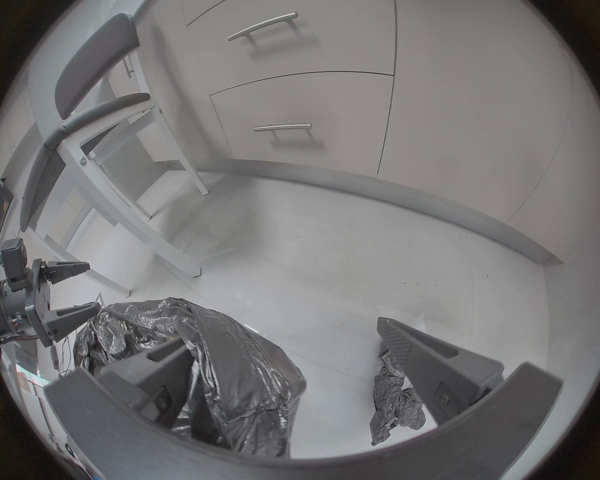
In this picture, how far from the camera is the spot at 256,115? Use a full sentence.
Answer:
The spot at 256,115 lies at roughly 339 millimetres from the camera.
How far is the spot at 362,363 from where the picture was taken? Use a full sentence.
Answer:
Measured from the camera, the spot at 362,363 is 246 millimetres away.
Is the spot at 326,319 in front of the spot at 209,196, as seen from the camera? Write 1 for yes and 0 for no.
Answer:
1
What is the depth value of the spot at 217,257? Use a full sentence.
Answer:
The spot at 217,257 is at a depth of 420 millimetres.
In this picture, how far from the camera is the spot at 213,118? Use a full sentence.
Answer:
Relative to the camera, the spot at 213,118 sits at a depth of 385 millimetres.
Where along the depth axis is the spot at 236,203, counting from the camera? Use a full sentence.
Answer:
In camera coordinates, the spot at 236,203 has a depth of 536 millimetres.
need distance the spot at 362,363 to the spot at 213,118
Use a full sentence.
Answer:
The spot at 362,363 and the spot at 213,118 sit about 726 millimetres from each other.
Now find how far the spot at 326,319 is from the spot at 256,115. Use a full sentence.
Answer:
The direct distance between the spot at 256,115 and the spot at 326,319 works out to 503 millimetres.
